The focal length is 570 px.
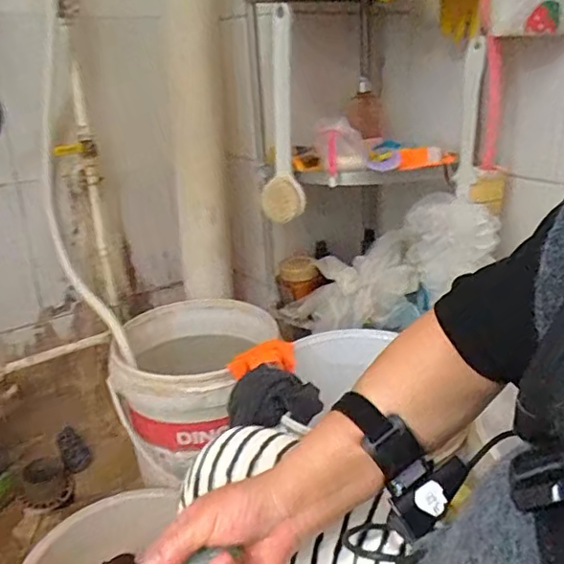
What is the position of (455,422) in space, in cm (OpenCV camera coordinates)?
(13.7, 11.1, 44.9)

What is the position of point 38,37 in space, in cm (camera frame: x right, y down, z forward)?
(-47.6, -47.8, 110.1)

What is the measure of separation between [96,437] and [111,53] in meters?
0.811

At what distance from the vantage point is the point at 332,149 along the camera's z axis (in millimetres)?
959

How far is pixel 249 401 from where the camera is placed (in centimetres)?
78.5

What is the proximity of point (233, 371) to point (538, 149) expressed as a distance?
684 millimetres

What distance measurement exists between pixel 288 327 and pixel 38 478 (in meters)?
0.596

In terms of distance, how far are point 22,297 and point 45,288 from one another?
48mm

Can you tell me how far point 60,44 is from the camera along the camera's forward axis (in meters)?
0.980

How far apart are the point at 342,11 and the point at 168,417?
2.836 feet

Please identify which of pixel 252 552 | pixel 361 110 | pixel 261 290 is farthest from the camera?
pixel 261 290

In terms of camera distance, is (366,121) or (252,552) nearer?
(252,552)

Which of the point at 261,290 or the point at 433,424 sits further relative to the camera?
the point at 261,290

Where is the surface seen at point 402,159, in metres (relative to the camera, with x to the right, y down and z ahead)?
(0.225, -0.229, 1.053)

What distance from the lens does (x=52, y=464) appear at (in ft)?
3.891

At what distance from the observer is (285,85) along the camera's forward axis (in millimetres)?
944

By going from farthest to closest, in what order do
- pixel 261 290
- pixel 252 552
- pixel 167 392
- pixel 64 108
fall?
pixel 261 290
pixel 64 108
pixel 167 392
pixel 252 552

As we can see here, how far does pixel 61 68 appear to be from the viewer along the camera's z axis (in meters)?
1.000

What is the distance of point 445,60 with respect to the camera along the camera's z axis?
1163 millimetres

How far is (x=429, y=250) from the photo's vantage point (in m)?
1.028

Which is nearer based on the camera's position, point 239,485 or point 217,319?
point 239,485

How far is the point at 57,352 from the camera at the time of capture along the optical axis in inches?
45.91

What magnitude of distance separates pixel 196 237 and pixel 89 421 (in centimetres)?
49.6
